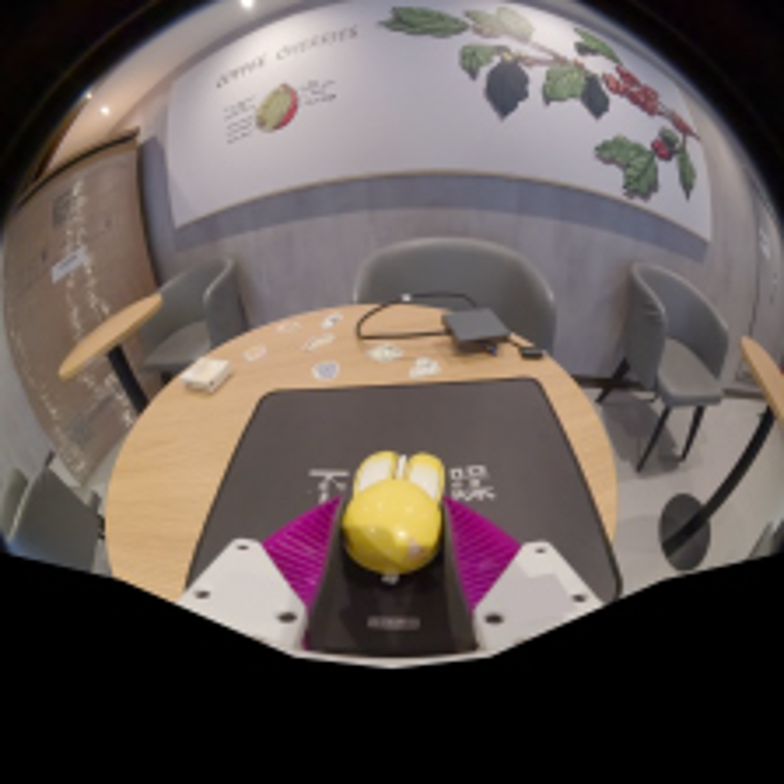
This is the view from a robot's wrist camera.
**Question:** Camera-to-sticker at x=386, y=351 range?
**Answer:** Roughly 38.1 centimeters

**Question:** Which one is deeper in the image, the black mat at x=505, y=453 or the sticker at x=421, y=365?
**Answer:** The sticker

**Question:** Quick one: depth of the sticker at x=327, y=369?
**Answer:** Roughly 35.9 centimeters

